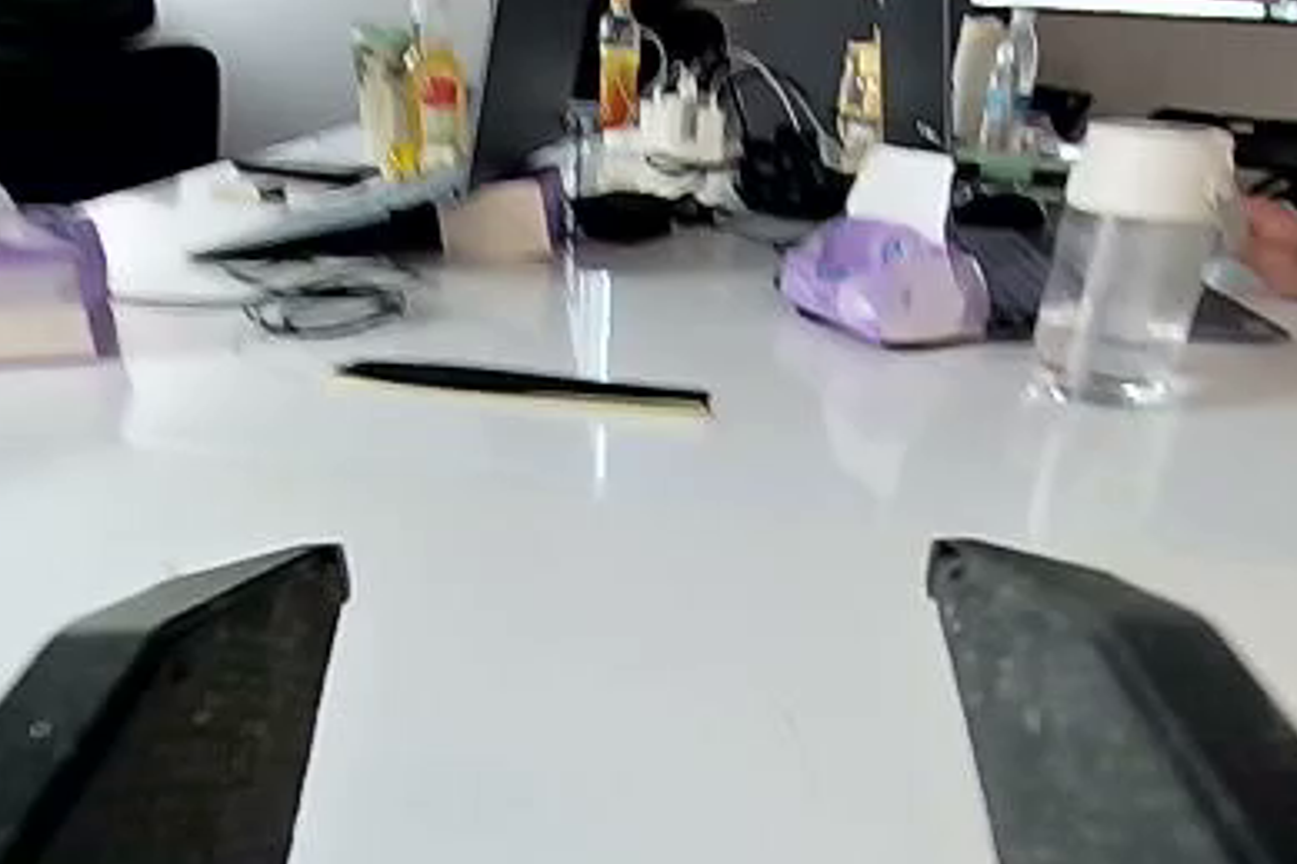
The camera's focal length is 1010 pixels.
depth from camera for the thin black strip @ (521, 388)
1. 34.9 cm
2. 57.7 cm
2

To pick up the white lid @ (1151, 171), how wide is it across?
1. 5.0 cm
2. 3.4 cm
1

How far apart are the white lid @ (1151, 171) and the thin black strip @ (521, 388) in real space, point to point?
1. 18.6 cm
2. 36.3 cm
2

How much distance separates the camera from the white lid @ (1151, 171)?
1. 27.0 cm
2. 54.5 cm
2

